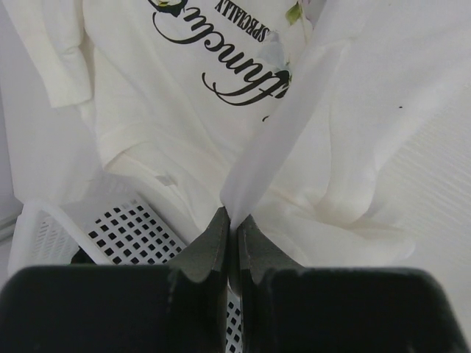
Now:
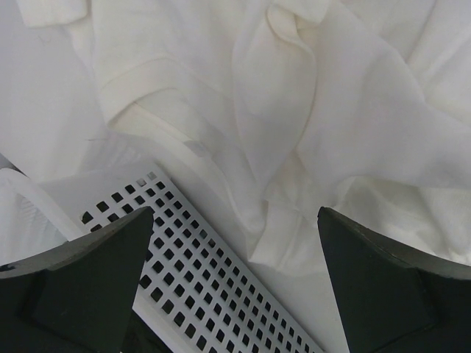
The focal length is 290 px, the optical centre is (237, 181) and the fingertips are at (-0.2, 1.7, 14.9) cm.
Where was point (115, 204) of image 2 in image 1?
[106, 219]
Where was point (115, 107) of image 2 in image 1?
[110, 155]
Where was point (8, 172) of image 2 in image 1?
[38, 199]
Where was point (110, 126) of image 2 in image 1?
[106, 169]
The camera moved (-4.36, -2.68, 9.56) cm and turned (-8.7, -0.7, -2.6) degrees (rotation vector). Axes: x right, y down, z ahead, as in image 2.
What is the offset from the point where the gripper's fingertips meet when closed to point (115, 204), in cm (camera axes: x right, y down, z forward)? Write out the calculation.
Match in image 1: (106, 219)
Lens distortion: small
With the camera's turn undone = (106, 219) rotated by (8.7, 0.7, 2.6) degrees = (111, 169)
Shift in y = 169 - 204 = -35 px
Pixels from centre = 169 - 181 = -12 px
Depth = (focal length * move down - pixels from centre * move ahead) / shift = (290 * (-2.68) - (-12) * 9.56) / (-35) = (-777.2 - (-114.72)) / (-35) = -662.48 / (-35) = 18.9 cm
Right of the camera = (x - centre x) * depth / focal length = (115 - 237) * 18.9 / 290 = -8.0 cm
Down from the camera = (y - centre y) * depth / focal length = (204 - 181) * 18.9 / 290 = 1.5 cm
From the fingertips = (right, down, depth) - fingertips = (-8.0, 1.5, 18.9) - (-0.2, 1.7, 14.9) = (-7.8, -0.2, 4.0) cm
Between the fingers? no
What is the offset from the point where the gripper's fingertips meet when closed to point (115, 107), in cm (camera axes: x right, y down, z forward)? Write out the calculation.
Match in image 1: (110, 155)
Lens distortion: small
With the camera's turn undone = (110, 155) rotated by (8.7, 0.7, 2.6) degrees = (113, 104)
Shift in y = 104 - 107 = -3 px, too small to triangulate
Depth by eye ≈ 22.6 cm
Right of the camera = (x - centre x) * depth / focal length = (115 - 237) * 22.6 / 290 = -9.5 cm
Down from the camera = (y - centre y) * depth / focal length = (107 - 181) * 22.6 / 290 = -5.8 cm
From the fingertips = (right, down, depth) - fingertips = (-9.5, -5.8, 22.6) - (-0.2, 1.7, 14.9) = (-9.3, -7.5, 7.7) cm
Between the fingers? no
